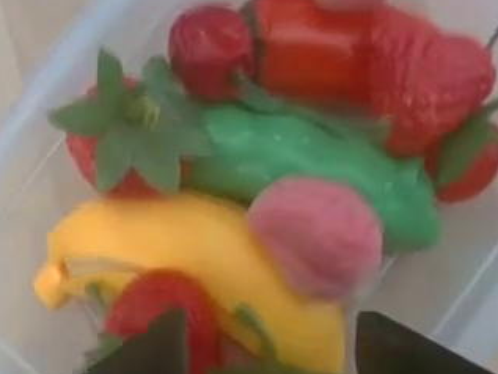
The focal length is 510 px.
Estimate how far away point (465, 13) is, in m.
0.17
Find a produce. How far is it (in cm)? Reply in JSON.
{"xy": [261, 217], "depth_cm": 12.5}
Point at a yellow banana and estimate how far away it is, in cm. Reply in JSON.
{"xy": [190, 272], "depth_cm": 13.0}
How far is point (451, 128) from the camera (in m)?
0.13
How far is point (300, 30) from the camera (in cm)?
13.9
